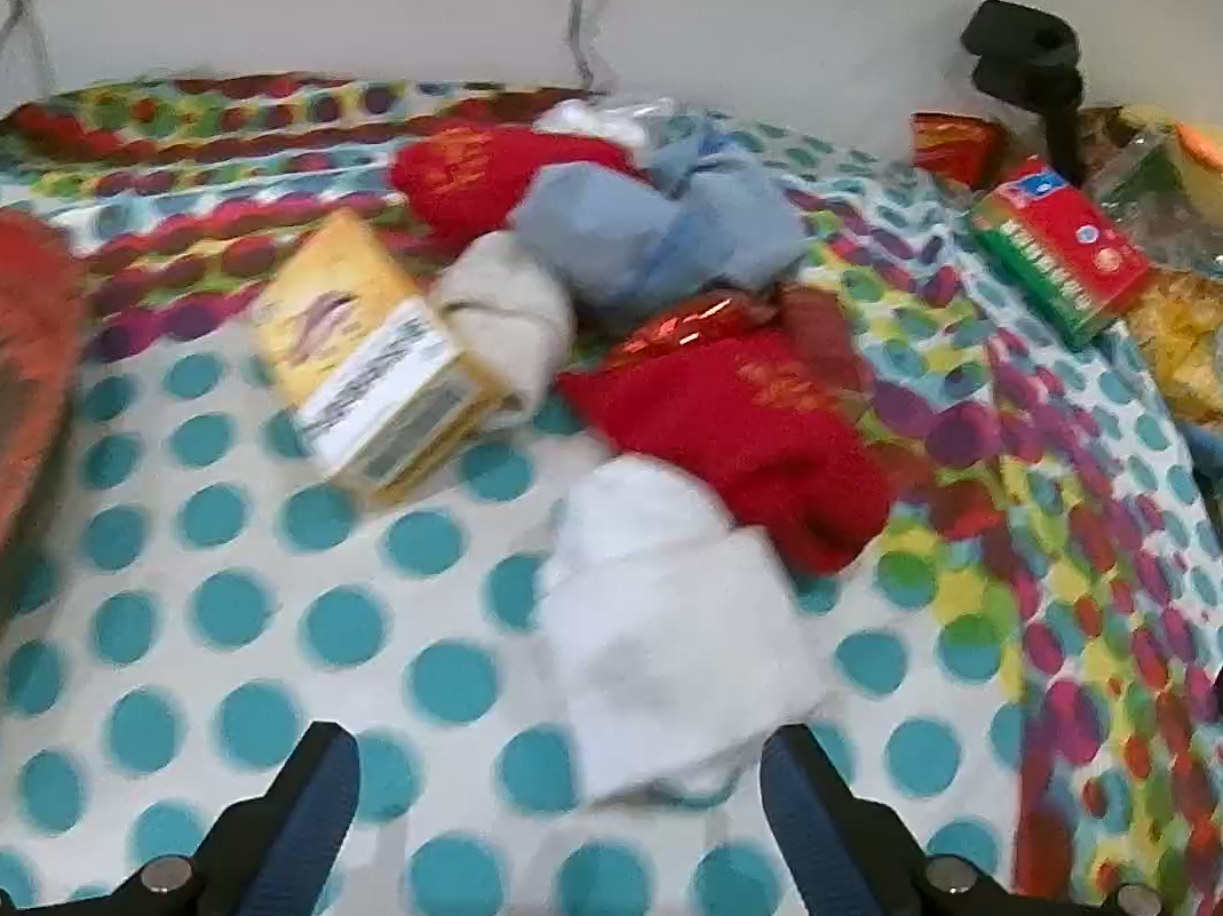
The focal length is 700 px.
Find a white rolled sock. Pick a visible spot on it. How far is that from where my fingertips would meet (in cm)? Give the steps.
Where the fingertips would meet: pixel (556, 722), depth ~ 13.1 cm
White rolled sock: pixel (668, 632), depth ~ 15.9 cm
Forward = object depth - fingertip depth = 15.9 - 13.1 = 2.8 cm
Right of the fingertips ~ 2.6 cm
Down from the fingertips ~ -1.3 cm
Distance = sqrt(forward**2 + right**2 + down**2) = sqrt(2.8**2 + 2.6**2 + (-1.3)**2) = 4.0 cm
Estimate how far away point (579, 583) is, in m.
0.167
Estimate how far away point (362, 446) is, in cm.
18.2
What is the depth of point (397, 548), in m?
0.202
